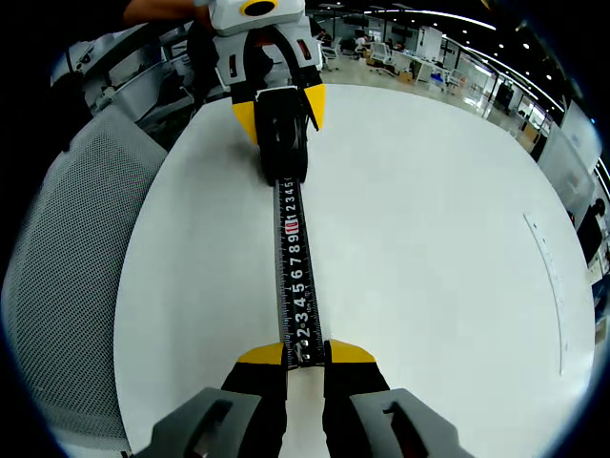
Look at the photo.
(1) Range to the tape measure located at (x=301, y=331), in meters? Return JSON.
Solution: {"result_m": 0.109}
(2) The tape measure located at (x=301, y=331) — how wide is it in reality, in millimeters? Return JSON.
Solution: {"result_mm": 22}
